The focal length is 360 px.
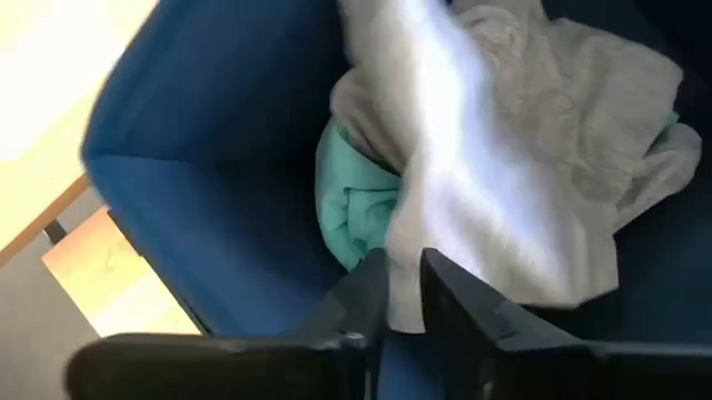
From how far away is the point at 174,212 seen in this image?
142 millimetres

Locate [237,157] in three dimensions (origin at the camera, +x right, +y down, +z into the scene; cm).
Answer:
(-6.8, -2.5, 20.0)

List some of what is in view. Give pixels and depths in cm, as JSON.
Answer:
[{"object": "teal-green garment", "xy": [358, 211], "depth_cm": 18.8}]

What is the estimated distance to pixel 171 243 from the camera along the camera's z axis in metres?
0.13

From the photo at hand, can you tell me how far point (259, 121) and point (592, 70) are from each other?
0.841 ft

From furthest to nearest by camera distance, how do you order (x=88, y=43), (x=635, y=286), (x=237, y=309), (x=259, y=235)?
(x=88, y=43) → (x=635, y=286) → (x=259, y=235) → (x=237, y=309)

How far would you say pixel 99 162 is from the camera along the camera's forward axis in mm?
133

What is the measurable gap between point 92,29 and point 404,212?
40.5 centimetres

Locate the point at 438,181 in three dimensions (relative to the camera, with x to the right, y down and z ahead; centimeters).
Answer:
(2.9, -0.8, 13.3)

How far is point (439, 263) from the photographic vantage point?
0.09 m

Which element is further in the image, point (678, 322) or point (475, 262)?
point (678, 322)

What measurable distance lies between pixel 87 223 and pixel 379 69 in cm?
40.5

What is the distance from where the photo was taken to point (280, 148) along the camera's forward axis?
0.745 ft

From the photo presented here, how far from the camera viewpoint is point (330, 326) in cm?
6.1

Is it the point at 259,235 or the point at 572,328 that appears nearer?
the point at 259,235

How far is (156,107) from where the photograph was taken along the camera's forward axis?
140mm

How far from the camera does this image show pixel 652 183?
0.880 ft

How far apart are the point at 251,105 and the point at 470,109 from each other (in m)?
0.10
